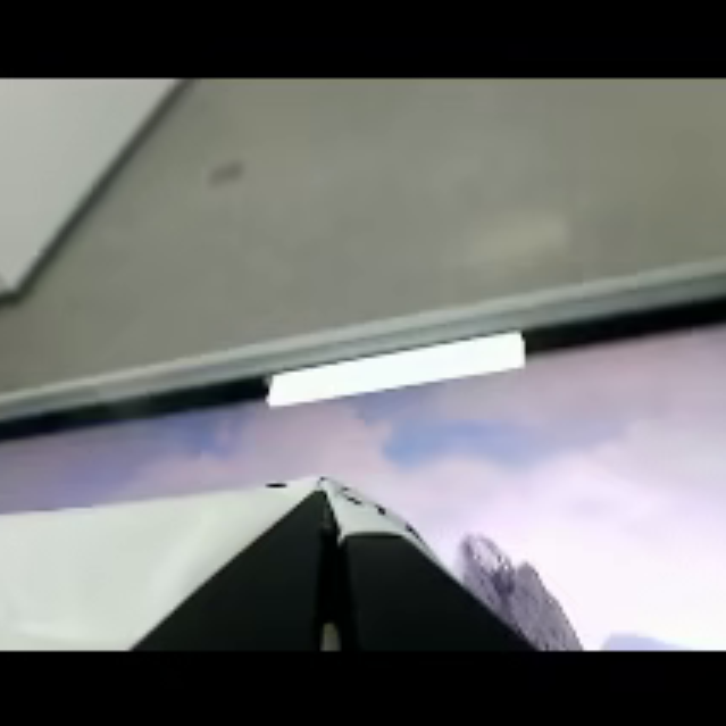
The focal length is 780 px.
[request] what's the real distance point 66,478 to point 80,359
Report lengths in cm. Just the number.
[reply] 31.1
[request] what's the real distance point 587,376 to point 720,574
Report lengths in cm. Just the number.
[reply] 28.6
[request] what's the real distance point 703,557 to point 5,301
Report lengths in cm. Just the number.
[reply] 144.1
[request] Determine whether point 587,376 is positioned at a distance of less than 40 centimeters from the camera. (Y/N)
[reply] N
